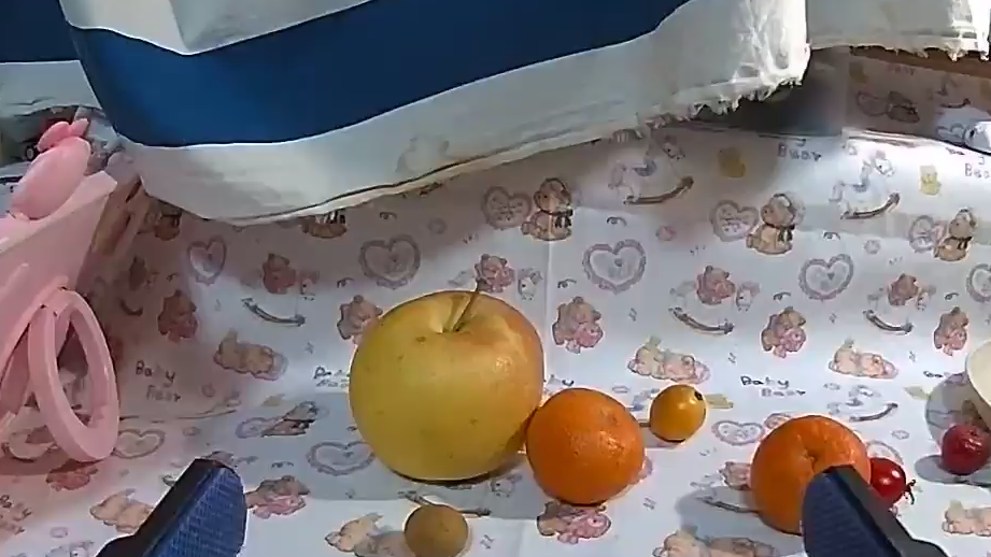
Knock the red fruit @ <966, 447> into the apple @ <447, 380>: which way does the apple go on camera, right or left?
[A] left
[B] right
A

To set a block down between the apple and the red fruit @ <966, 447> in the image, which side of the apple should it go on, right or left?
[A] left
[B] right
B

